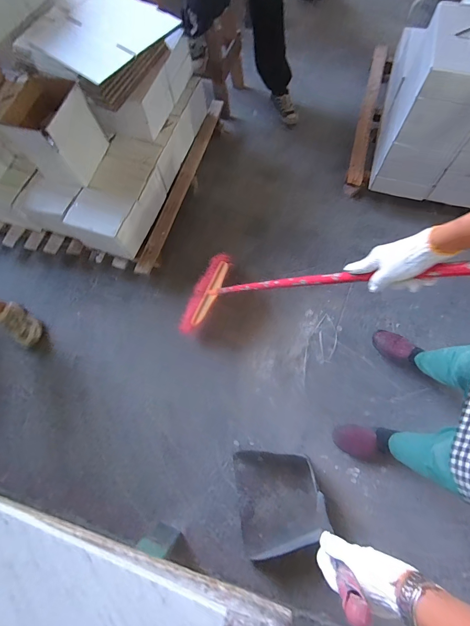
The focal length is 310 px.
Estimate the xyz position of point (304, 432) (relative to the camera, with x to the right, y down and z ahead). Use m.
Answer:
(0.249, 0.420, 1.118)

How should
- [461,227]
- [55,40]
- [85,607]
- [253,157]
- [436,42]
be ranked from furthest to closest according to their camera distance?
[253,157] > [55,40] > [436,42] > [461,227] > [85,607]

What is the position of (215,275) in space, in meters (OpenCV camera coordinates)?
(-0.076, -0.150, 1.207)

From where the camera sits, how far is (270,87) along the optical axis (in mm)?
1641

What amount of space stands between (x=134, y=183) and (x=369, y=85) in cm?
135.8

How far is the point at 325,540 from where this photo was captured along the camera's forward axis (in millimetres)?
508

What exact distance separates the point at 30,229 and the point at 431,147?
5.325ft

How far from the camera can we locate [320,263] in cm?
129.7

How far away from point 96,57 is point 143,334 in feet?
3.088

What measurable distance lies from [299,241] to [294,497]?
38.79 inches

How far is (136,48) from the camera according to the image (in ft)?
3.304

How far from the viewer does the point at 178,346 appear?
119.5cm

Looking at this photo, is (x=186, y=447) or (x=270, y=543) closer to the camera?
(x=270, y=543)

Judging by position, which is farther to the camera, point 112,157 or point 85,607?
point 112,157

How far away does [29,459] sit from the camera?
3.537ft

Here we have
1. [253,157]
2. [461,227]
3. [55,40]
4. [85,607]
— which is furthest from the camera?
[253,157]

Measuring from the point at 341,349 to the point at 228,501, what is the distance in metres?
0.669

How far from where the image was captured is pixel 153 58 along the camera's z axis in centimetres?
112.7

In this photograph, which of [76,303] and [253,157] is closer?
[76,303]

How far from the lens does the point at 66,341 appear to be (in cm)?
127.3

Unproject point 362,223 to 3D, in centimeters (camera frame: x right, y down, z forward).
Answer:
(58.1, -41.0, 138.8)

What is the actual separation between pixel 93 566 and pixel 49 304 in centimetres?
122.1

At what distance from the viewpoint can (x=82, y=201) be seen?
1.157 m
